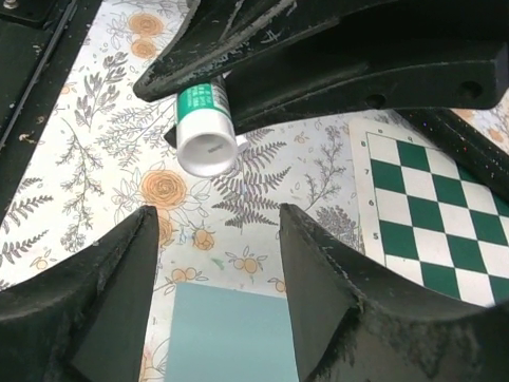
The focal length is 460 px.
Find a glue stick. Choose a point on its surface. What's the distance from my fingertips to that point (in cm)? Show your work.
Where the fingertips would meet: at (217, 215), depth ≈ 14.9 cm
Glue stick: at (207, 140), depth ≈ 14.4 cm
Forward = object depth - fingertip depth = 14.4 - 14.9 = -0.5 cm
Right of the fingertips ≈ -0.3 cm
Down from the fingertips ≈ -2.4 cm
Distance = sqrt(forward^2 + right^2 + down^2) = sqrt((-0.5)^2 + (-0.3)^2 + (-2.4)^2) = 2.5 cm
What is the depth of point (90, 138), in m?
0.41
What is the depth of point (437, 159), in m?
0.51
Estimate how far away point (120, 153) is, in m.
0.41
